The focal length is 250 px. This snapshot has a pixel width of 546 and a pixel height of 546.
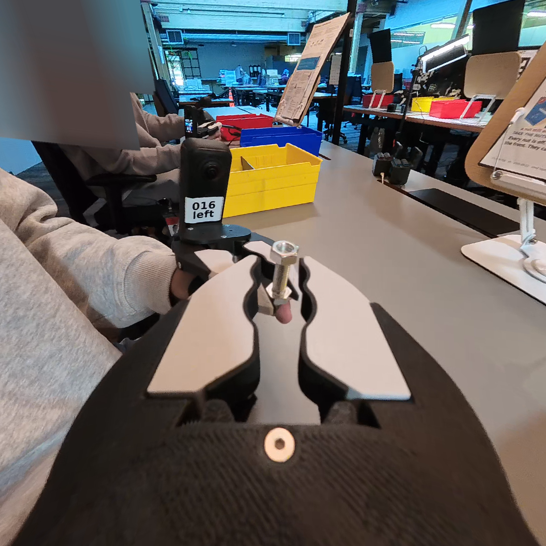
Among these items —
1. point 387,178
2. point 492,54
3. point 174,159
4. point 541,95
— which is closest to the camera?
point 541,95

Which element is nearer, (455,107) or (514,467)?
(514,467)

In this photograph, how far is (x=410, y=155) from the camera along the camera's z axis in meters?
0.712

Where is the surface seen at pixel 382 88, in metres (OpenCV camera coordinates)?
(1.070, -1.800, 2.384)

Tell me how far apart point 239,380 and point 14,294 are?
27.4 cm

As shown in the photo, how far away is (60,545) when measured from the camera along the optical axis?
0.129ft

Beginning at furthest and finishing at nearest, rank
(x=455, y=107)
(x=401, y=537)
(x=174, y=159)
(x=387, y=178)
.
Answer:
(x=455, y=107) → (x=174, y=159) → (x=387, y=178) → (x=401, y=537)

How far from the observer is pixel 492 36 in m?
1.382

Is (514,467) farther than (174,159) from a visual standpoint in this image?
No

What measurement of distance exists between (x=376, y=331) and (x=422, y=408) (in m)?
0.026

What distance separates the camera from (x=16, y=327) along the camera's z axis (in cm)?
22.8

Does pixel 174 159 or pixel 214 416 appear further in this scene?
pixel 174 159

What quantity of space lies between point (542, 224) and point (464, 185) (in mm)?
1721

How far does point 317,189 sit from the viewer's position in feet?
2.347

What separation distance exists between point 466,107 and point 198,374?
7.759ft

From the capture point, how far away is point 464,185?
1.853 metres

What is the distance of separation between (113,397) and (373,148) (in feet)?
11.849

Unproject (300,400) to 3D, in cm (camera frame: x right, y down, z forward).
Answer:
(2.8, 12.7, 24.6)

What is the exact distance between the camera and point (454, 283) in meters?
0.374

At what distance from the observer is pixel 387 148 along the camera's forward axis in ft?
9.159

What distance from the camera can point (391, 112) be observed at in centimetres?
225.4

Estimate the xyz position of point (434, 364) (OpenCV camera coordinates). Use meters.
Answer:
(0.047, 0.026, 0.071)

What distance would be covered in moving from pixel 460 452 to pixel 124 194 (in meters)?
1.256
